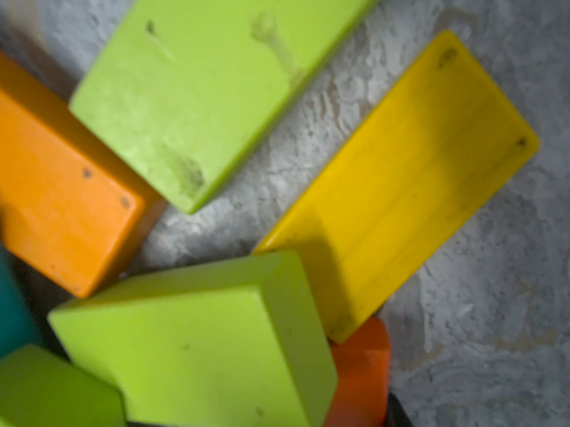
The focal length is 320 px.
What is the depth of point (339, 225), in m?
0.071
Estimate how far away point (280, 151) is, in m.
0.076
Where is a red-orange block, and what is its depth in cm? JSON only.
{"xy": [346, 373], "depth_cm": 7.8}
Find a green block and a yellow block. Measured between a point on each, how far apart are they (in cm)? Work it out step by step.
Green block: pixel (203, 345), depth: about 6.4 cm
Yellow block: pixel (401, 186), depth: about 6.8 cm
Offset in the image plane: about 5.1 cm
Depth offset = 6.8 - 6.4 = 0.4 cm
Distance = sqrt(offset in the image plane^2 + depth offset^2) = sqrt(5.1^2 + 0.4^2) = 5.1 cm
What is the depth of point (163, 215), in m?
0.079
